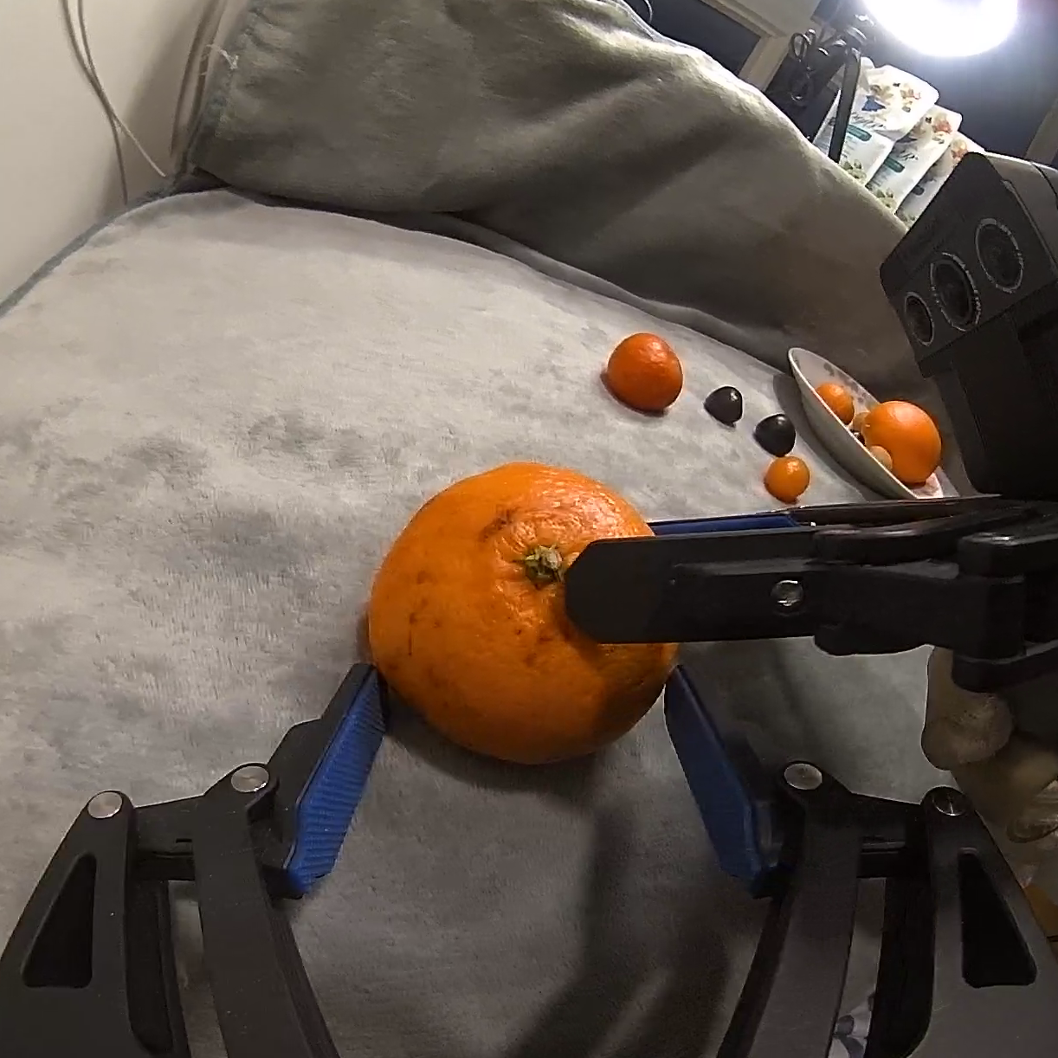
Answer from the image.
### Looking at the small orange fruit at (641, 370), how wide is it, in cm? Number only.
3.9

